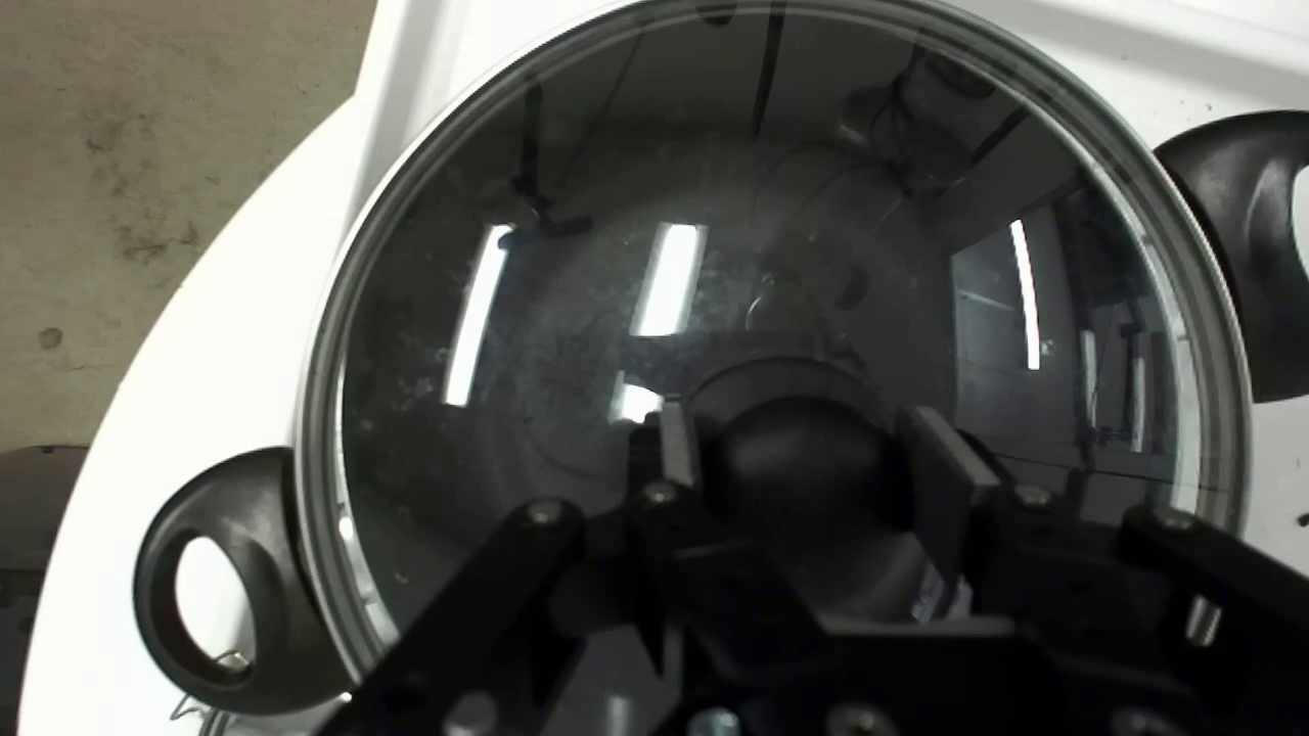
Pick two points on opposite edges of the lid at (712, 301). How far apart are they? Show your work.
Physical size ≈ 23.6 cm
Opposite edges: (310, 369), (1193, 221)
Apparent size = √((1193 - 310)² + (369 - 221)²) = 895 px
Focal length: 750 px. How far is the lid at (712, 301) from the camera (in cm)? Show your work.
Distance from the camera = focal length · physical size / apparent size = 750 · 23.6 / 895 = 19.8 cm
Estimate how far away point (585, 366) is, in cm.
21.0
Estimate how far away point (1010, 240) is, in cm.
21.1
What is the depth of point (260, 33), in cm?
114.3
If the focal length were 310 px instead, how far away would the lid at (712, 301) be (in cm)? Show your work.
Distance from the camera = focal length · physical size / apparent size = 310 · 23.6 / 895 = 8.2 cm
